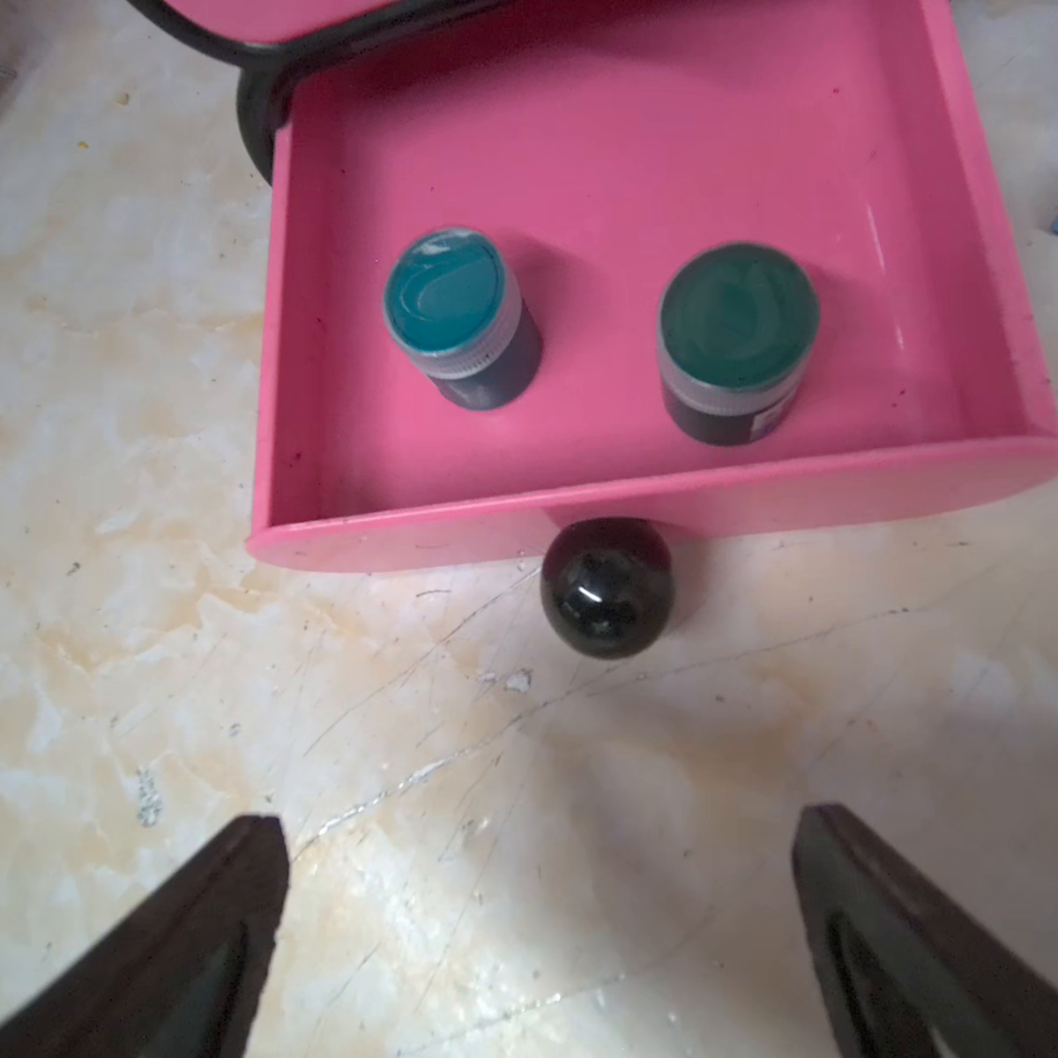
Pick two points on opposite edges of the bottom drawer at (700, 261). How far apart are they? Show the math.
Actual size ≈ 17.5 cm
Endpoints: (266, 304), (1010, 231)
Size in pixels = sqrt((1010 - 266)^2 + (304 - 231)^2) = 748 px
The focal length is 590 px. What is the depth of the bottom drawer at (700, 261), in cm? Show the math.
Distance = focal length * actual size / size in pixels = 590 * 17.5 / 748 = 13.8 cm
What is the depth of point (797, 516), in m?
0.139
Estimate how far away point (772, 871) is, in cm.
13.4
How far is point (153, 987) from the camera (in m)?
0.067
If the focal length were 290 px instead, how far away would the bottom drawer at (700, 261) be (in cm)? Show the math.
Distance = focal length * actual size / size in pixels = 290 * 17.5 / 748 = 6.8 cm
